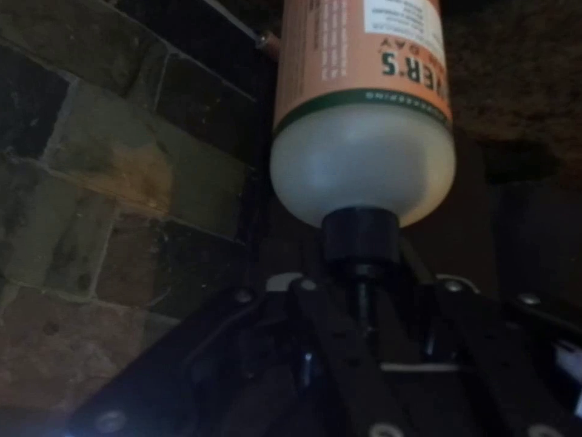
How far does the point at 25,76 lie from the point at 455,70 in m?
0.26

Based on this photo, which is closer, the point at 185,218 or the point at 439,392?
the point at 439,392

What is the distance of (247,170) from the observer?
262 millimetres

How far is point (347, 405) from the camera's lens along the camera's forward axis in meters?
0.07

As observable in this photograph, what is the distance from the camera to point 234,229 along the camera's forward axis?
246mm

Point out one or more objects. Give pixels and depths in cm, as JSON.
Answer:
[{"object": "pump bottle", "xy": [362, 152], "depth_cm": 14.1}, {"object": "tile wall", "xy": [123, 243], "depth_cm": 19.9}]

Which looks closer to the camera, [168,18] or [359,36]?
[359,36]

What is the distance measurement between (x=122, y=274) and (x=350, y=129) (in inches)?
4.76

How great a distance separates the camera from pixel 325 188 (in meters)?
0.15

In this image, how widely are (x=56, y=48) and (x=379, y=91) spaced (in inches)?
5.87

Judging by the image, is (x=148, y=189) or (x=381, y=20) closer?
(x=381, y=20)

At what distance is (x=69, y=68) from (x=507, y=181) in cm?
39.2

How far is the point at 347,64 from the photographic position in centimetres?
14.7

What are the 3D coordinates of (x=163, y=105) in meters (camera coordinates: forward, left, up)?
(0.230, 0.067, 0.059)

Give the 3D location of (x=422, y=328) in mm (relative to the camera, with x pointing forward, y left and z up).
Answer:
(138, -40, -34)

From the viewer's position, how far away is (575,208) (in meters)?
0.34

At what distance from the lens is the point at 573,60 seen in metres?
0.29

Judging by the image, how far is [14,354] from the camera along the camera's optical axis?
6.35 inches
